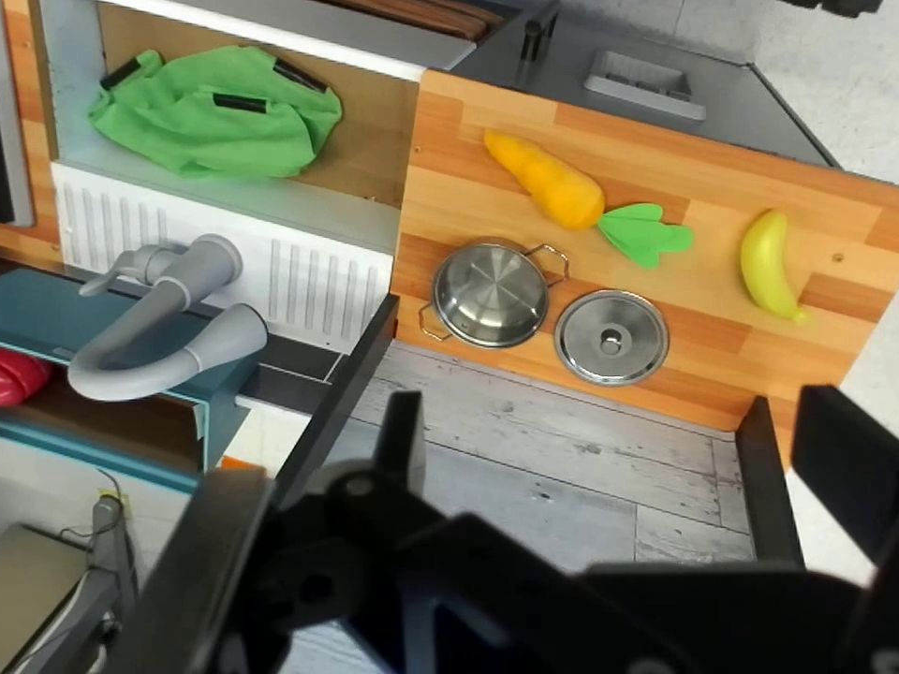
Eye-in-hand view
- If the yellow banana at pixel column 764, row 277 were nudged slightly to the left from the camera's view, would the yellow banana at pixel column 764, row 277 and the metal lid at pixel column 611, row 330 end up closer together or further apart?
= closer together
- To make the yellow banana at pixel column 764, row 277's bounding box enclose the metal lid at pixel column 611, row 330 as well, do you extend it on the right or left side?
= left
